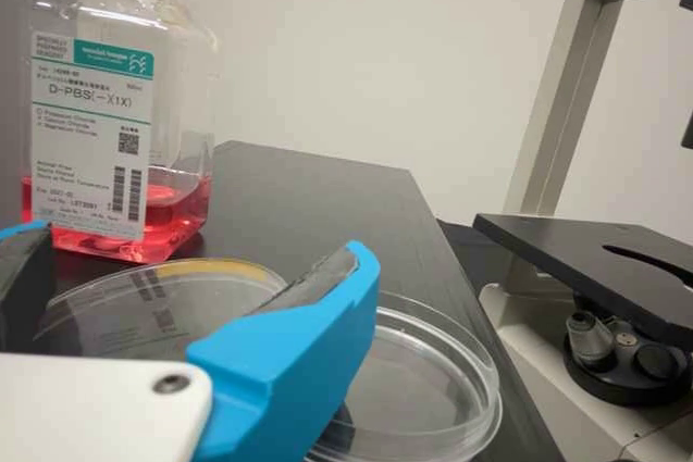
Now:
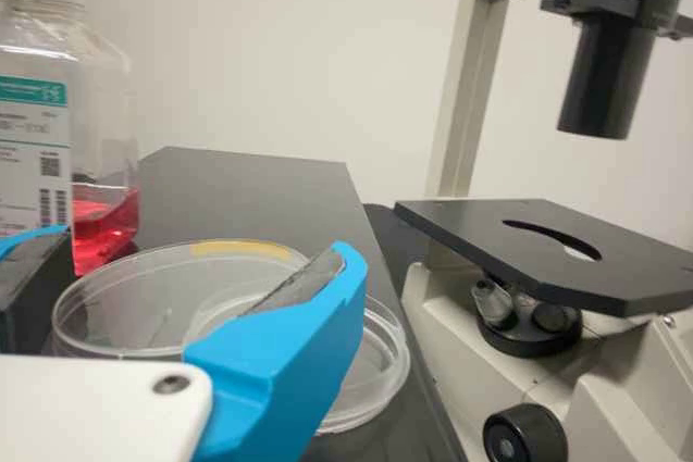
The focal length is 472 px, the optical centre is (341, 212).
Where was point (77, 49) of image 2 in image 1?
[168, 19]
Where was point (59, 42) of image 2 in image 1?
[150, 10]
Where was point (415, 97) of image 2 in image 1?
[486, 109]
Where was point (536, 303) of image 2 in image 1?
[640, 344]
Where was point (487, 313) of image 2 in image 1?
[582, 350]
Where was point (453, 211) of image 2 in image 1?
[538, 229]
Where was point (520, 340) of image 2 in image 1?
[619, 385]
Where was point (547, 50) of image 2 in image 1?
[638, 68]
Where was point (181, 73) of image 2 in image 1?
[251, 73]
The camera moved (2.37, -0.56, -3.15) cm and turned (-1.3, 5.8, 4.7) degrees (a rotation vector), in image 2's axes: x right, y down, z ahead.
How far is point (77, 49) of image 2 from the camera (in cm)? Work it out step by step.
In image 1: (168, 19)
Lens distortion: small
With the camera's turn undone = (168, 19) rotated by (1.3, -5.8, -4.7) degrees = (93, 15)
Shift in y = 15 − 49 = -34 px
Pixels from centre = 15 − 212 = -197 px
Depth = (focal length × move down − pixels from centre × move ahead) / shift = (472 × (-0.56) − (-197) × (-3.15)) / (-34) = (-264.32 − 620.55) / (-34) = -884.87 / (-34) = 26.0 cm
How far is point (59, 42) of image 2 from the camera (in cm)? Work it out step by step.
In image 1: (150, 10)
Lens distortion: small
With the camera's turn undone = (150, 10) rotated by (1.3, -5.8, -4.7) degrees = (72, 6)
Shift in y = 6 − 42 = -36 px
Pixels from centre = 6 − 212 = -206 px
Depth = (focal length × move down − pixels from centre × move ahead) / shift = (472 × (-0.56) − (-206) × (-3.15)) / (-36) = (-264.32 − 648.9) / (-36) = -913.22 / (-36) = 25.4 cm
